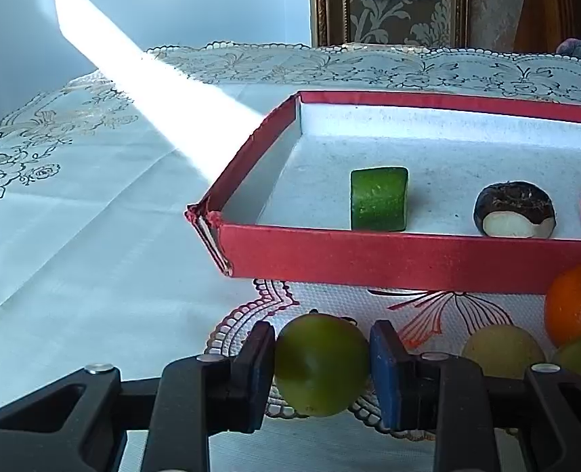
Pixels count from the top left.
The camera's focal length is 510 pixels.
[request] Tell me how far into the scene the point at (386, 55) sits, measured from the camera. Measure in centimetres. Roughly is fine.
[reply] Around 62 cm
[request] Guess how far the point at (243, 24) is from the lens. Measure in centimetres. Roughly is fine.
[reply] Around 87 cm
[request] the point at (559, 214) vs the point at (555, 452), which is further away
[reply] The point at (559, 214)
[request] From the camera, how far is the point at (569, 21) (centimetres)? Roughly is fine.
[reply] Around 106 cm
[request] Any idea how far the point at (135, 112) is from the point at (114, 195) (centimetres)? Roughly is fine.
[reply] Around 18 cm
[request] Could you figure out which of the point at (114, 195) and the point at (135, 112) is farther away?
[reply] The point at (135, 112)
